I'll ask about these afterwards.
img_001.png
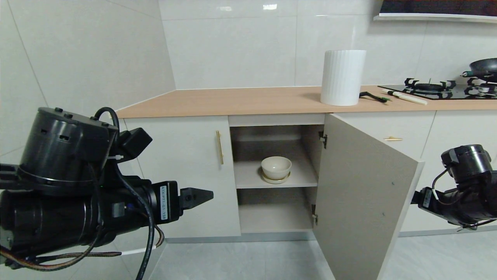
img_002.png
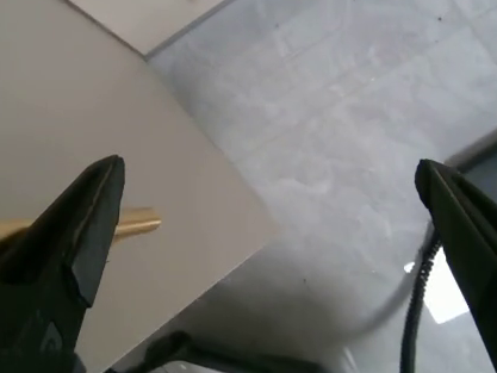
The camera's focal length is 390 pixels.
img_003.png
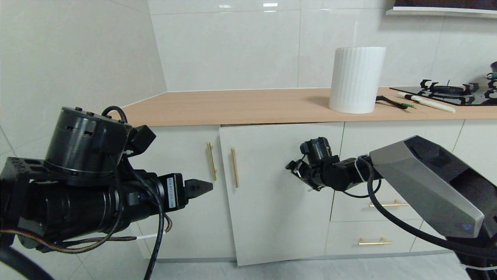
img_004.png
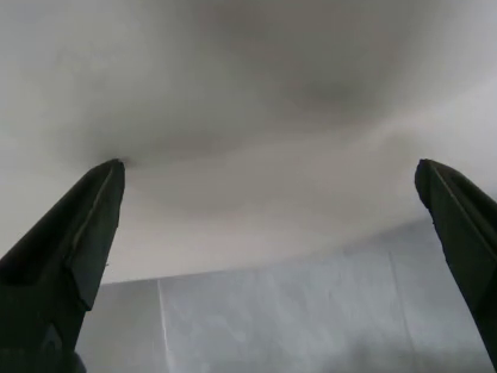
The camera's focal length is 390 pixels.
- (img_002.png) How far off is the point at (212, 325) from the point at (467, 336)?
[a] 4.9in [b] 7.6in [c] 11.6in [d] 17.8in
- [d]
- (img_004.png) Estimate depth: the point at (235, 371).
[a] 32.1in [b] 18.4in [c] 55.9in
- [a]
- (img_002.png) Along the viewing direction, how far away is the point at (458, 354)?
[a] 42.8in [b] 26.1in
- [b]
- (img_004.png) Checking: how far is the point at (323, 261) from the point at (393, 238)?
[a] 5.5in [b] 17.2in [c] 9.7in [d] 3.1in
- [a]
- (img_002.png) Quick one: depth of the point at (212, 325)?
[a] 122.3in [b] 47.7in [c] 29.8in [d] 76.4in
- [c]
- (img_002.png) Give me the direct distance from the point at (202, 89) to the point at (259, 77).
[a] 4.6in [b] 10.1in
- [a]
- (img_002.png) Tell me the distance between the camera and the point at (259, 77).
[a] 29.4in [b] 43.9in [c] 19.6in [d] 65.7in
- [a]
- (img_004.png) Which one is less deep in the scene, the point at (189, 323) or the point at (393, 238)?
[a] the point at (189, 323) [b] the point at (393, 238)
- [b]
